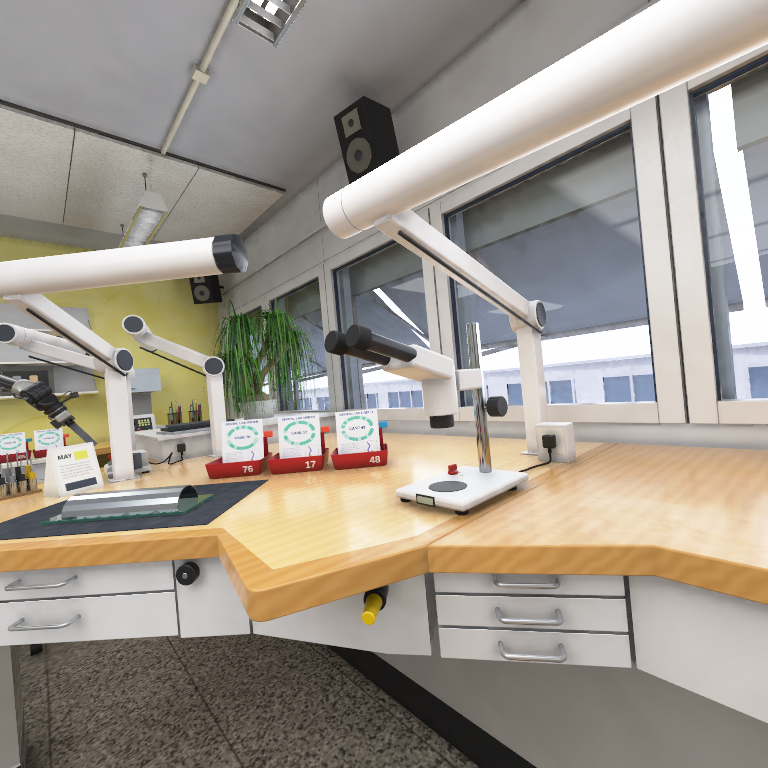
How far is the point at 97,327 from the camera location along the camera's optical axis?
344.7 centimetres

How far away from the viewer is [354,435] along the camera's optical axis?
143.5cm

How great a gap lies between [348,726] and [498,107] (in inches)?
70.71

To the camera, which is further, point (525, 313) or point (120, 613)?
point (525, 313)

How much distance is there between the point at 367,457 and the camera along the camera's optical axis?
1302 millimetres

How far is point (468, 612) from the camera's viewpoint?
680 millimetres

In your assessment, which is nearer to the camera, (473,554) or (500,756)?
(473,554)

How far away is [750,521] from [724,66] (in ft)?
4.247

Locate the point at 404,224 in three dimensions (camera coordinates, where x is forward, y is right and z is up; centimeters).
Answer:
(80.7, 4.4, 34.0)

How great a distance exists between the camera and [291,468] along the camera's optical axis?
4.332ft

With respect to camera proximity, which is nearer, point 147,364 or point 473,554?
point 473,554

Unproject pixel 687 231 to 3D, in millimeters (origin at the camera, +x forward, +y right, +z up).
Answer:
(1176, 944, 474)

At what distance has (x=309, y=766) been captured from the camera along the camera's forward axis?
3.888 feet

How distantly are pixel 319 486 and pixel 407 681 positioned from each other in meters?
0.841

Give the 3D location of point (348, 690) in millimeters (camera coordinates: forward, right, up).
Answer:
(1470, -138, -1192)

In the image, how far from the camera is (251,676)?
1.590 m

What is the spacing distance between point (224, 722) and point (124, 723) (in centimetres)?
39.0

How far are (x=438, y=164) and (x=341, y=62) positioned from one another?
154.6 cm

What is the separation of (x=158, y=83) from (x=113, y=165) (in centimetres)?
76.7

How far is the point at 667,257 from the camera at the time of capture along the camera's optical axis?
1.217 m

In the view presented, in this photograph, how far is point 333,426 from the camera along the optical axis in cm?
250.0

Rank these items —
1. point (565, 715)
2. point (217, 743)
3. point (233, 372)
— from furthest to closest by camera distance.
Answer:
point (233, 372), point (217, 743), point (565, 715)

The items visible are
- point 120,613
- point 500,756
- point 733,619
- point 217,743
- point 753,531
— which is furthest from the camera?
point 217,743
